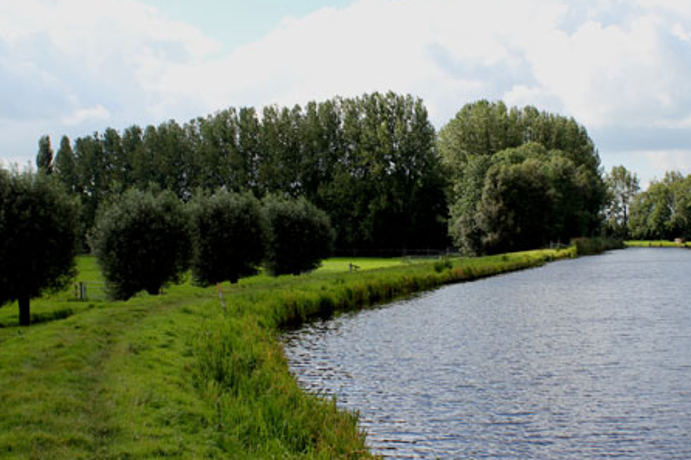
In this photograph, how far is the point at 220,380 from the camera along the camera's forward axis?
16.3 meters

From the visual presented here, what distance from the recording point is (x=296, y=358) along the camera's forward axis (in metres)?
23.0

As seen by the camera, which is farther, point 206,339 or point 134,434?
point 206,339

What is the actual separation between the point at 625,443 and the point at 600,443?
1.54 ft

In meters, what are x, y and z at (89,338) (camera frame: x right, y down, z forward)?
(-6.34, 2.74, 19.03)

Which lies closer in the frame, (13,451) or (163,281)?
(13,451)

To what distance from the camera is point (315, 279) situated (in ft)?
143

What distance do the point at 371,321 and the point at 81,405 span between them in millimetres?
20599

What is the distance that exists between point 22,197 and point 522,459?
22.7m

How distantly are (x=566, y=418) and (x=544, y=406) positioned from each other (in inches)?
44.7

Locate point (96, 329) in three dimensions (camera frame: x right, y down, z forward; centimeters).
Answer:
(-681, 278, 2107)

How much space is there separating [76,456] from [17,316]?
21429 mm

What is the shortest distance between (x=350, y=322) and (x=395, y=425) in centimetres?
1658

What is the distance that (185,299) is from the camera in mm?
31094

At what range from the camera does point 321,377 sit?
65.2 feet

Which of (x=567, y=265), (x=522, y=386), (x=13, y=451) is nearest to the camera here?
(x=13, y=451)

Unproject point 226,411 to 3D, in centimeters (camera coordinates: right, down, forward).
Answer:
(-206, 321, 1312)

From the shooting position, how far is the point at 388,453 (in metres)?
13.1

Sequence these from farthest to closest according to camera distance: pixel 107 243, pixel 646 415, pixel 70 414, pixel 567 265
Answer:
pixel 567 265, pixel 107 243, pixel 646 415, pixel 70 414

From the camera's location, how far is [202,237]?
48.6 m

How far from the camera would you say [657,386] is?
710 inches

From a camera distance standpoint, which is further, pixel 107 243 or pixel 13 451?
pixel 107 243

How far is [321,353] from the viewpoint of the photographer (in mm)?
23867
